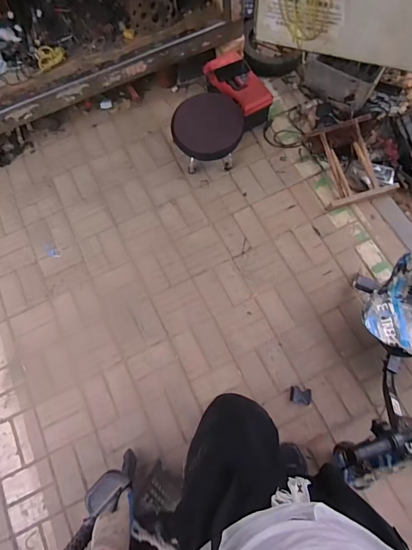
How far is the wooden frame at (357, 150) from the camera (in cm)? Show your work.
Edges: (338, 122), (365, 200)
Real size ≈ 37.4 cm
Size in the image = √((365 - 338)² + (200 - 122)²) = 83 px
Focal length ≈ 350 px
Depth = focal length × real size / size in the image = 350 × 37.4 / 83 = 157.7 cm
